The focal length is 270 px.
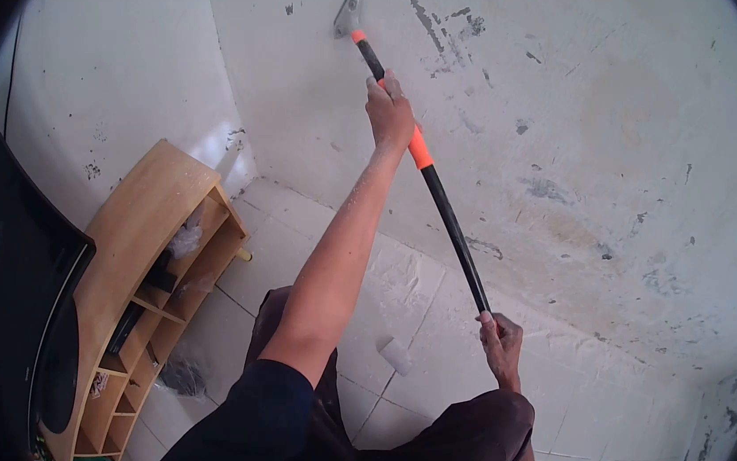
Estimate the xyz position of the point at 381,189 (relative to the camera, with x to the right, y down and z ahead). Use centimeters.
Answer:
(1.6, -5.3, 34.9)

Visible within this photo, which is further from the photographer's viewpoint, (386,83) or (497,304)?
(497,304)

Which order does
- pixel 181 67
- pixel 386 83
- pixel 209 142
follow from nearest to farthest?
pixel 386 83, pixel 181 67, pixel 209 142

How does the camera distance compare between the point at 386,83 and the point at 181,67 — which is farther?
the point at 181,67

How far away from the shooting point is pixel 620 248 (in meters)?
0.40

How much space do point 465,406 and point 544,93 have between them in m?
0.48

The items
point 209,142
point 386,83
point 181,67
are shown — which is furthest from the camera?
point 209,142

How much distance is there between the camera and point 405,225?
78.9 cm

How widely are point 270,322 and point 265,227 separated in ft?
1.90

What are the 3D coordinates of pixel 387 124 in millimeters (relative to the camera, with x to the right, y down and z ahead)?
(25, -145, 354)

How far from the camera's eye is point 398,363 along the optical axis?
66.8 centimetres

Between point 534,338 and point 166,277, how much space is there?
40.79 inches

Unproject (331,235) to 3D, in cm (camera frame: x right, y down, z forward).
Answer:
(-4.6, 0.7, 33.5)

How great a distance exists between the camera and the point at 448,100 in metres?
0.41

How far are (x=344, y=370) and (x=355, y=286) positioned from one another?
0.46 m

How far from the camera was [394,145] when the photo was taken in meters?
0.35

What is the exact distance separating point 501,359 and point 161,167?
0.81m

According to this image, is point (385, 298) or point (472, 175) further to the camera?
point (385, 298)

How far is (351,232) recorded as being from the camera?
33.1 cm

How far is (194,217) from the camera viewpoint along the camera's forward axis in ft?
1.80

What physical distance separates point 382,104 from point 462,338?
2.149ft

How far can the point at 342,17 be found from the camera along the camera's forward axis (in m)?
0.35

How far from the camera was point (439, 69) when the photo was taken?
1.224 feet
